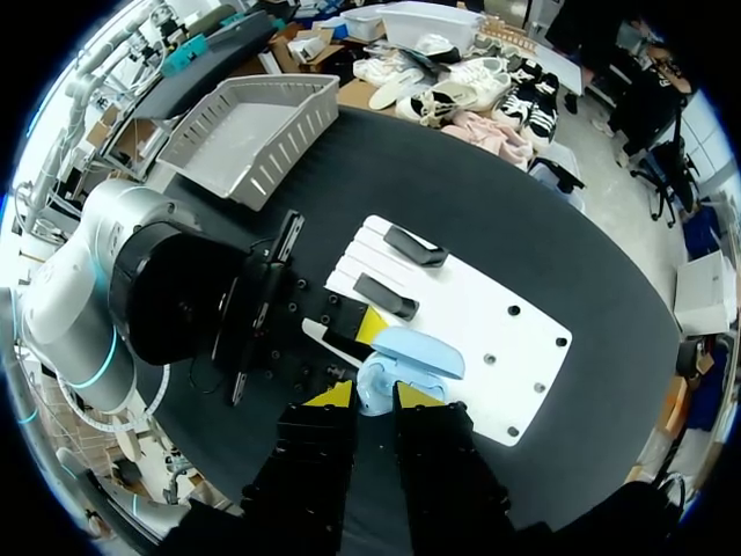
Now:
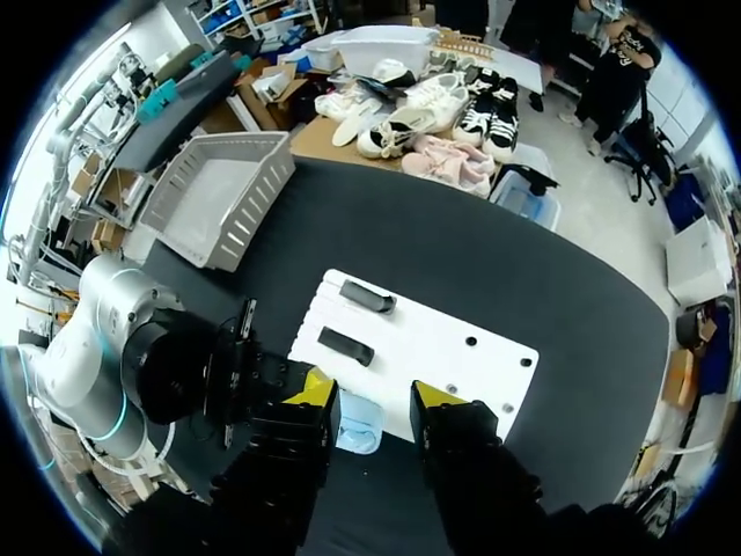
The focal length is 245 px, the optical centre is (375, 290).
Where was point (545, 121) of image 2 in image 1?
[578, 123]
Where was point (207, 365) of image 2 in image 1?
[228, 292]
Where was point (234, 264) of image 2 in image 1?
[260, 203]
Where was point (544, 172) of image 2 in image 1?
[572, 171]
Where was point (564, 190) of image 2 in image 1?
[589, 193]
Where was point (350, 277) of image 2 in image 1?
[394, 225]
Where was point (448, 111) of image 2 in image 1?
[490, 93]
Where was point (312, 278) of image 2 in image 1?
[349, 223]
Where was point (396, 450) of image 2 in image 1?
hidden
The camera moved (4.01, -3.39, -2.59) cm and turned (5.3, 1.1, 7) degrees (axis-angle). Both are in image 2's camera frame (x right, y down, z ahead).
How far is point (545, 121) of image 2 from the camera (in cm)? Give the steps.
Same point in image 1: (578, 123)
Lens distortion: too large to triangulate
Estimated depth ≈ 125.7 cm
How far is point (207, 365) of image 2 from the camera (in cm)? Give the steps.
Same point in image 1: (228, 292)
Lens distortion: too large to triangulate
Estimated depth ≈ 15.0 cm
